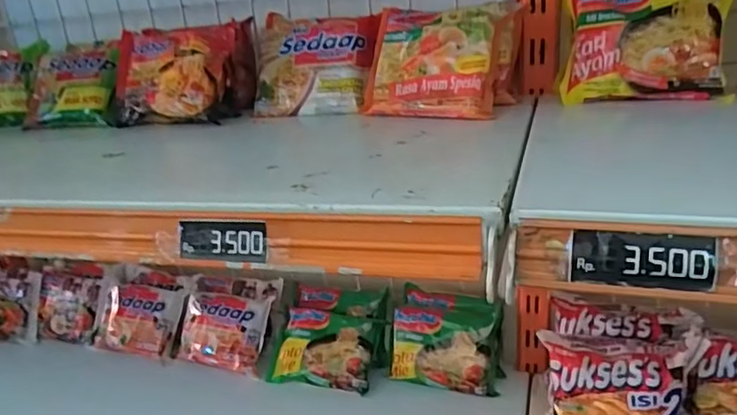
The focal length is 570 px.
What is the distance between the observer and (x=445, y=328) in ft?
2.336

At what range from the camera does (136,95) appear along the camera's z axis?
66.6 centimetres

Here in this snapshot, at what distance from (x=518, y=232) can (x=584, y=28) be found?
31.3 centimetres

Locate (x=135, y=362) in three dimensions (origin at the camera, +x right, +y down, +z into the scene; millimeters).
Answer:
(-340, 227, 830)

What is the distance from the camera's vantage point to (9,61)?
2.614 feet

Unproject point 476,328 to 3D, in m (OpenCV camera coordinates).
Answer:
(0.132, 0.148, 0.699)

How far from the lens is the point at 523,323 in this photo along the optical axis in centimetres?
71.6

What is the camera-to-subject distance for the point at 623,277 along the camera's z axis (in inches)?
11.15

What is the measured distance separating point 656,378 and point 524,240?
383 millimetres

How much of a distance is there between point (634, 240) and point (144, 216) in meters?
0.293

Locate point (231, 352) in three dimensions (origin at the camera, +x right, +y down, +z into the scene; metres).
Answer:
(-0.191, 0.201, 0.791)

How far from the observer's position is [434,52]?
55.3cm

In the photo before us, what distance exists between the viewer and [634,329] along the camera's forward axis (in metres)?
0.644

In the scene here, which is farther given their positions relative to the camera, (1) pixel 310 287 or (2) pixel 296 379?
(1) pixel 310 287

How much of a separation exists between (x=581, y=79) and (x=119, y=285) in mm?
721

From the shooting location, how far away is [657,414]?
581 millimetres

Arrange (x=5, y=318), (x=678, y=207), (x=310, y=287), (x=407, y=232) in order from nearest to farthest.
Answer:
(x=407, y=232) < (x=678, y=207) < (x=310, y=287) < (x=5, y=318)

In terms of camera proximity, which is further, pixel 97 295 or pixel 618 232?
pixel 97 295

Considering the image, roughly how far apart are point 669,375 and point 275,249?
0.452m

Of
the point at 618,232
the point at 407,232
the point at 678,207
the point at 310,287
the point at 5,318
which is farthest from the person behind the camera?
the point at 5,318

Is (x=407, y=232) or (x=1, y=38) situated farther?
(x=1, y=38)

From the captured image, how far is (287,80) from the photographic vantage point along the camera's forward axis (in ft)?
2.095

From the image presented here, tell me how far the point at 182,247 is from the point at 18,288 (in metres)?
0.750
